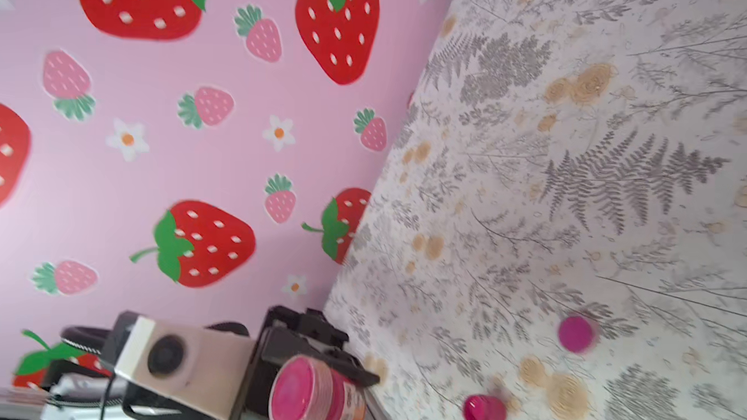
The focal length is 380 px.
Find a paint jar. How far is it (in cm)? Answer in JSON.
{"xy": [317, 402], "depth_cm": 16.0}
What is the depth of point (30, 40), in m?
0.552
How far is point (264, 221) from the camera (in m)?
0.770
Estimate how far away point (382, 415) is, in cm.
55.7
